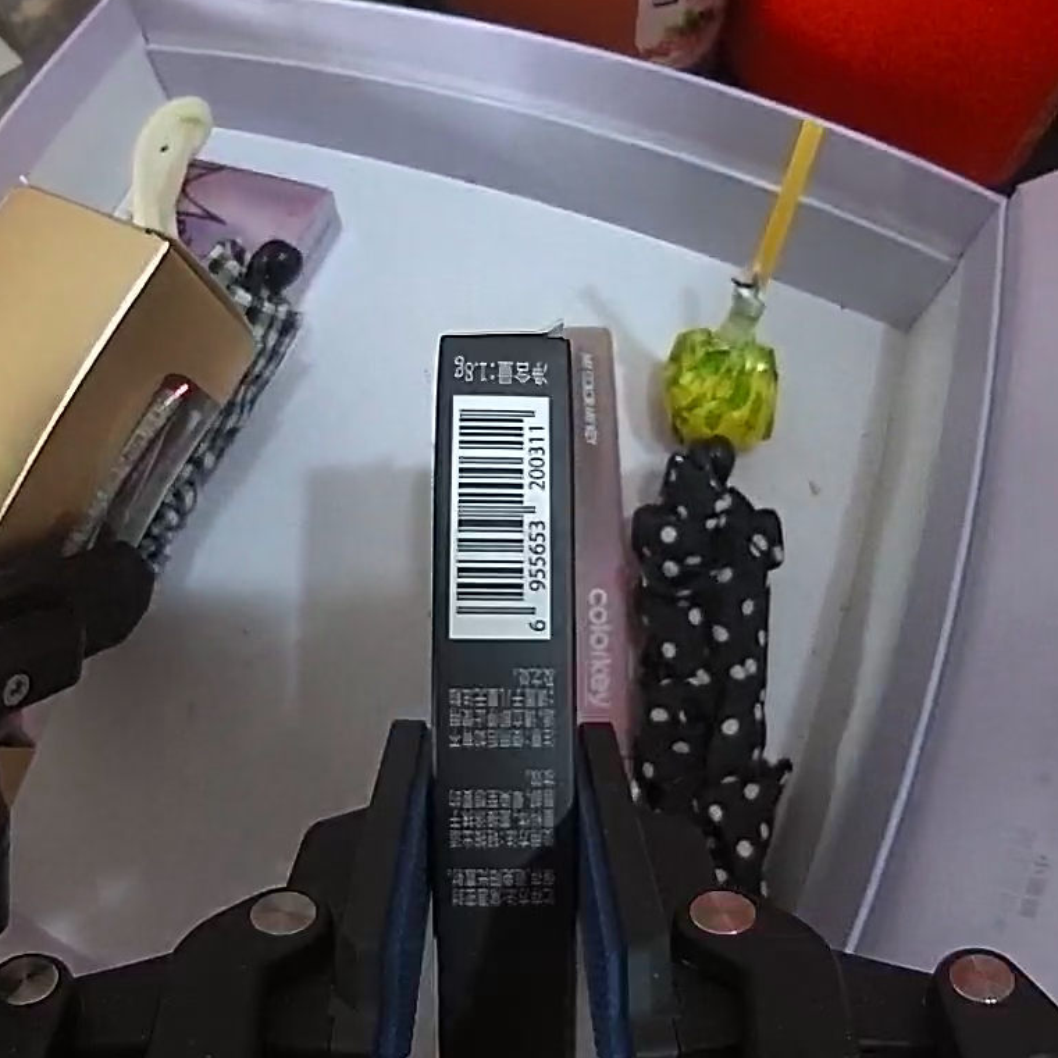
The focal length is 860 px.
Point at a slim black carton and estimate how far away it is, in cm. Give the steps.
Position in the image: (501, 616)
Endpoints: (437, 757), (573, 757)
Span in pixels = 573 - 437 = 136 px
Actual span: about 1.6 cm
Depth = focal length * actual span / span in pixels = 860 * 1.6 / 136 = 10.1 cm
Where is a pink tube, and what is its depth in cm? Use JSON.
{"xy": [601, 547], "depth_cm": 16.9}
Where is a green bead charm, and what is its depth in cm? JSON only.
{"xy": [723, 387], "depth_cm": 16.5}
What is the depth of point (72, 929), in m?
0.160
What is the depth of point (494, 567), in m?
0.106
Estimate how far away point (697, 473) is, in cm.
16.1
